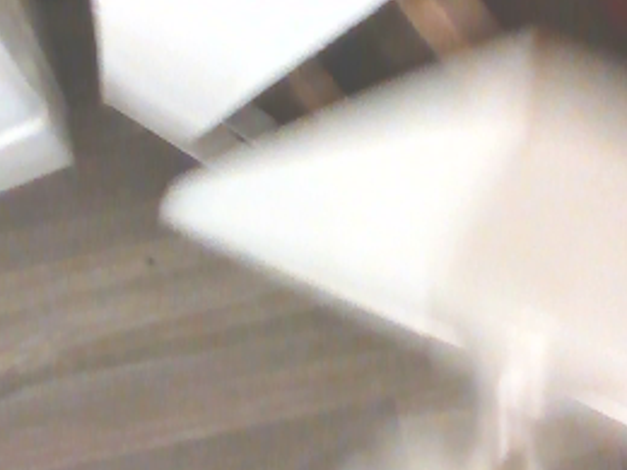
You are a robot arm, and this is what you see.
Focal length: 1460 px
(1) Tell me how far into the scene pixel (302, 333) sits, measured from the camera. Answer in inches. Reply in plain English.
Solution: The camera sees pixel (302, 333) at a depth of 36 inches.
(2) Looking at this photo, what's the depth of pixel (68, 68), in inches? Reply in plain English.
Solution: The camera sees pixel (68, 68) at a depth of 32 inches.
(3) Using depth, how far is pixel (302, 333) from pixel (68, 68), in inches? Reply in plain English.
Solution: The distance separating pixel (302, 333) and pixel (68, 68) is roughly 9 inches.
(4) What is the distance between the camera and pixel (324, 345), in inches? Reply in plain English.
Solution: From the lens, pixel (324, 345) is about 36 inches away.
